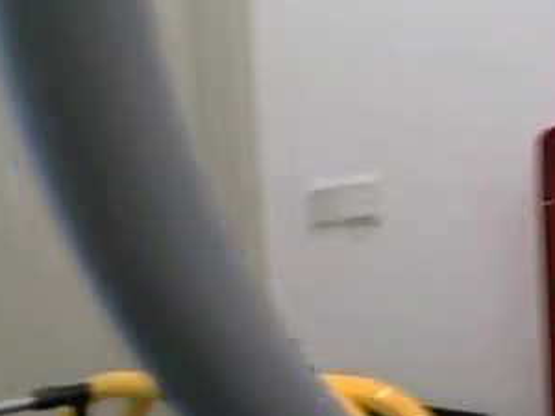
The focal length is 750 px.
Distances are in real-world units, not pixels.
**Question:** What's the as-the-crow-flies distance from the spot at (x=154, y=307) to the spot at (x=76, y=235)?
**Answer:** 9 millimeters

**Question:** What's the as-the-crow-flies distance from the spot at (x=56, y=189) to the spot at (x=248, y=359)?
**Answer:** 24 millimeters

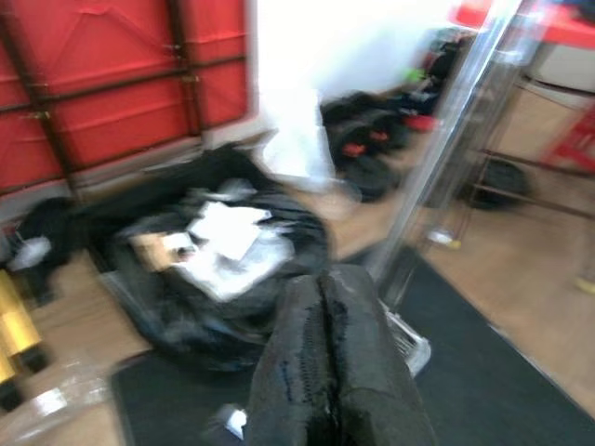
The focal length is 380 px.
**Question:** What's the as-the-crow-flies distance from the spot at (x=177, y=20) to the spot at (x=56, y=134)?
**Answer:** 406 millimeters

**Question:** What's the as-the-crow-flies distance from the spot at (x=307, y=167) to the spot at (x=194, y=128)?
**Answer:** 392 millimeters

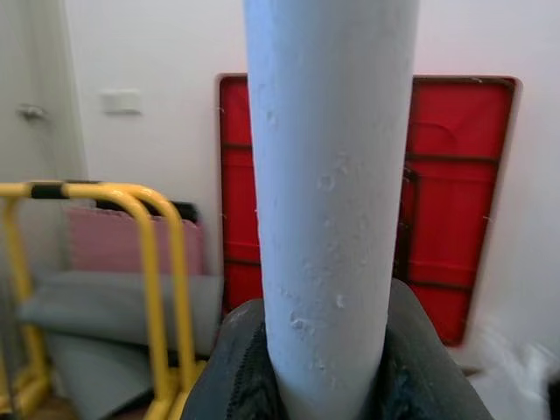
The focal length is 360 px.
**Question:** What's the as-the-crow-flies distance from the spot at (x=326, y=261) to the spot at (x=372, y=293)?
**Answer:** 11 millimeters

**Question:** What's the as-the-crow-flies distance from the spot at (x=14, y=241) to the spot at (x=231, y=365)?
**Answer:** 1222 millimeters

